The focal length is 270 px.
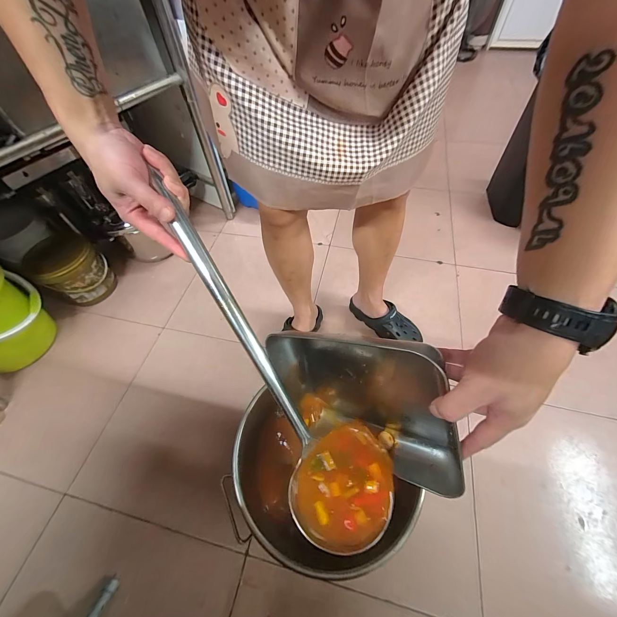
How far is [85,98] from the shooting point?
0.911 ft

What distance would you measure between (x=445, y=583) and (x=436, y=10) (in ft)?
3.276

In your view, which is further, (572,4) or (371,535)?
(371,535)

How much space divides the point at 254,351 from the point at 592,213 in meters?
0.316

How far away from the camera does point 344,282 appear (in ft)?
3.348

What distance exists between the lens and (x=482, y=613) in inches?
21.68

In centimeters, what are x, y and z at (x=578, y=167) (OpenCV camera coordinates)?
(18.1, -9.5, 18.4)

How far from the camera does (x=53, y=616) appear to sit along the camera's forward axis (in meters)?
0.598

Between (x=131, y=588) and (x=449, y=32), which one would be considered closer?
(x=449, y=32)

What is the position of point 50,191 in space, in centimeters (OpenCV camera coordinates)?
(-88.9, -40.4, 94.4)

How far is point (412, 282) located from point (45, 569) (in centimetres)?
130.7

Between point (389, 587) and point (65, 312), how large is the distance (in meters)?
1.291

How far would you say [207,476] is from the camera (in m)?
0.736

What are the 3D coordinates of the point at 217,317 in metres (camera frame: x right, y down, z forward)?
(-0.325, 0.033, 0.979)

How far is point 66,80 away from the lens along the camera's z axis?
26.7cm

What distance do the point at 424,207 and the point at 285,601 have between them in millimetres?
1401

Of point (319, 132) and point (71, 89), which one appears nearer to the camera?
point (71, 89)

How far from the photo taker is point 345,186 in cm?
46.2

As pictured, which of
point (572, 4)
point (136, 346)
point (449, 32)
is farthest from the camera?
point (136, 346)

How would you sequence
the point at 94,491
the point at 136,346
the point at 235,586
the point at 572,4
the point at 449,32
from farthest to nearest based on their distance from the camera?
the point at 136,346 → the point at 94,491 → the point at 235,586 → the point at 449,32 → the point at 572,4

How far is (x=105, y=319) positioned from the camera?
1.011 m

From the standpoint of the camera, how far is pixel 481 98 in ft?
5.818

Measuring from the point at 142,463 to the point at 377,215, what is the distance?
2.973ft
